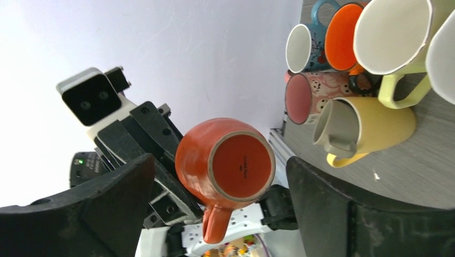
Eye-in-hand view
- Scanning the photo bottom row first and moving up, which gets encountered earlier, the yellow mug seen at (x=394, y=33) or the brown-orange cup seen at (x=225, y=157)?
- The brown-orange cup
- If this image were split down the middle into two tiles, which tile would lack the yellow mug seen at (x=394, y=33), left or right?
- Left
- Suppose a depth-based mist overlay is applied to the picture. Which of the yellow mug seen at (x=394, y=33) or the light blue cup seen at (x=305, y=53) would be hidden more by the mist?
- The light blue cup
- Coming at the pink mug seen at (x=313, y=88) from the side nearest the gripper: is that from the left or right in the image?
- Left
- From the camera, which is not to the right of the other, the yellow cup seen at (x=387, y=124) or the brown-orange cup seen at (x=225, y=157)?
- The brown-orange cup
- If you flipped this picture across its horizontal axis, on which side of the brown-orange cup seen at (x=225, y=157) would the light blue cup seen at (x=305, y=53) be: left or right?
- Right
